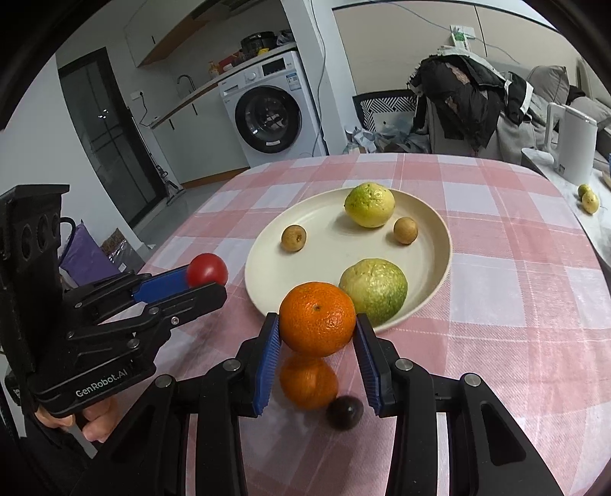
the point at 273,235 vs the dark plum at 344,412 closest ... The dark plum at 344,412.
extra camera distance the point at 456,185 compared to the point at 354,396 ... 13.7 centimeters.
the point at 316,311 vs the point at 459,223 nearer ... The point at 316,311.
depth reading for the point at 409,398 ... 6.1 centimeters.
camera-to-point at 317,139 distance ... 128.0 centimeters.
line length the point at 354,396 to the dark plum at 344,412 ... 2.5 centimeters.
line length the point at 273,235 to the point at 317,139 ... 124.7 centimeters.
